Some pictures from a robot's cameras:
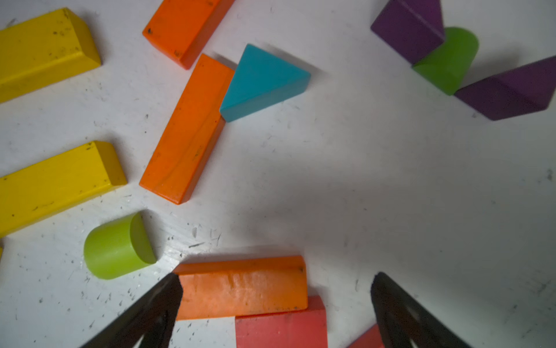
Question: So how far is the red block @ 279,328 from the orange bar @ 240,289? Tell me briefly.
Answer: About 0.036 m, straight-line.

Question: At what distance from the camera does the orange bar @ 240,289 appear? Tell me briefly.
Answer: Somewhere near 0.129 m.

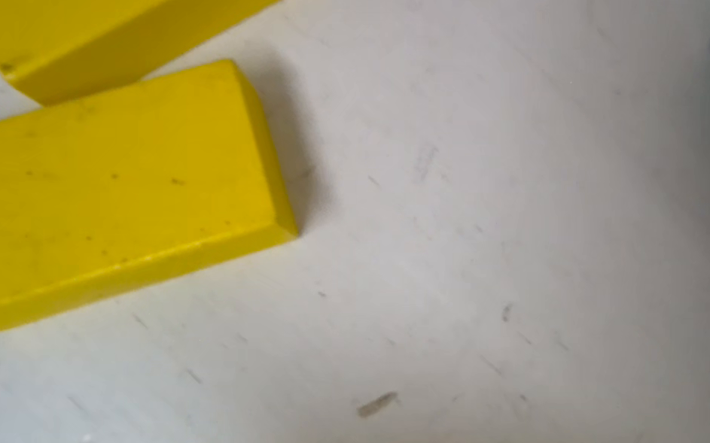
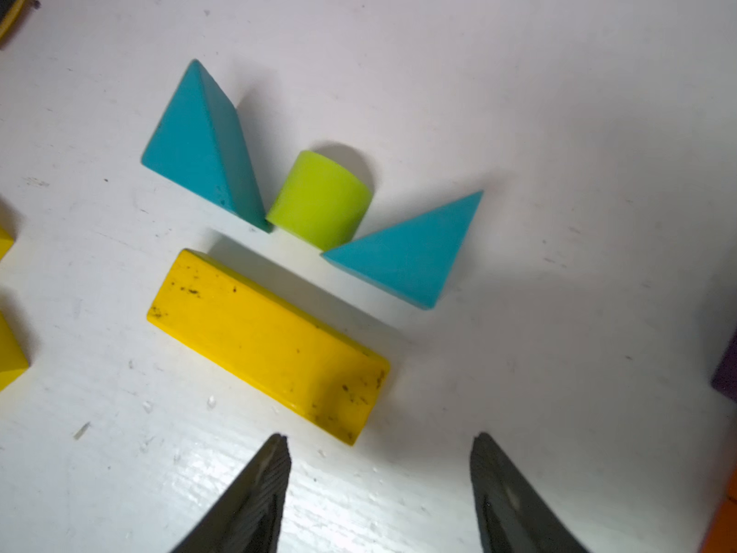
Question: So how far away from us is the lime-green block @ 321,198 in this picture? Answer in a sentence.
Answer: I'd estimate 0.117 m.

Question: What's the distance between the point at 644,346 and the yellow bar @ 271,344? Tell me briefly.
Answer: Somewhere around 0.143 m.

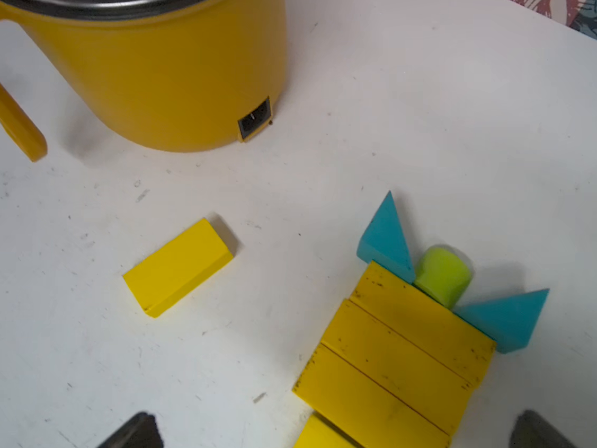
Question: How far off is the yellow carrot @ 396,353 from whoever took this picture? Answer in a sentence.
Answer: It's about 0.209 m away.

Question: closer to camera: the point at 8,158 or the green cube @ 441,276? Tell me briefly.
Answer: Should be the green cube @ 441,276.

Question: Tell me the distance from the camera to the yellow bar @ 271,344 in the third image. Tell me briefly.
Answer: Roughly 0.115 m from the viewpoint.

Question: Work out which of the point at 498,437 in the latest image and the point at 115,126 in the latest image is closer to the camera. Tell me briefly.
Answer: Looks like the point at 498,437 in the latest image.

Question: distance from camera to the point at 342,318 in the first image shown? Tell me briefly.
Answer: Roughly 0.146 m from the viewpoint.

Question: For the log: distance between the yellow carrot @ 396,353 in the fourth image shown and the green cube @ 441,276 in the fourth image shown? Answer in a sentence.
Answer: It comes to 0.055 m.

